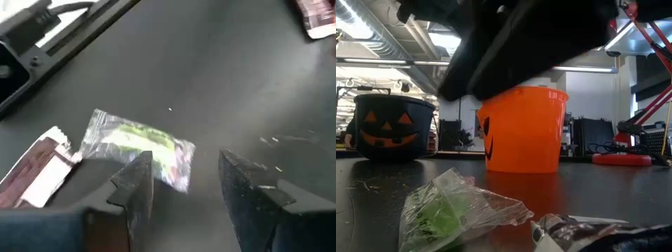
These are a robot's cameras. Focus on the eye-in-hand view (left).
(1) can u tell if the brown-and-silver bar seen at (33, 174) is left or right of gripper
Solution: Left.
